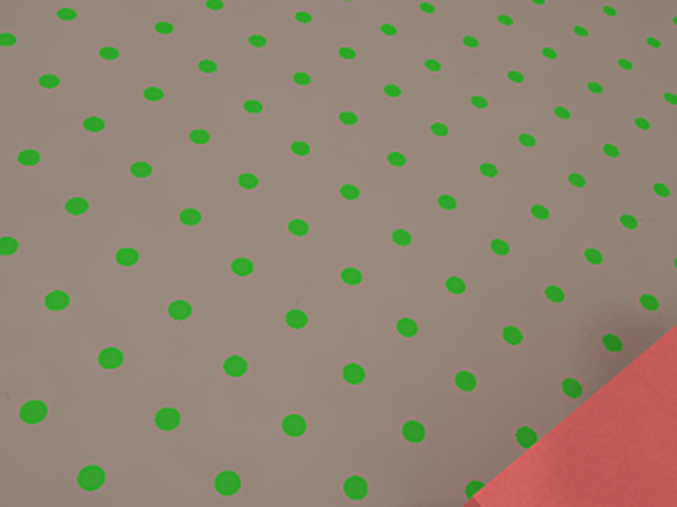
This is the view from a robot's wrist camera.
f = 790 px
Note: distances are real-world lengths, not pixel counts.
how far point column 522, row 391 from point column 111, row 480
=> Estimated: 9.5 cm.
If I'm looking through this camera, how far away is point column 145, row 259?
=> 19.1 cm or so.
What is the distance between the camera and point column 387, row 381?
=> Somewhere near 18.3 cm.
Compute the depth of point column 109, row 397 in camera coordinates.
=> Roughly 17.0 cm.
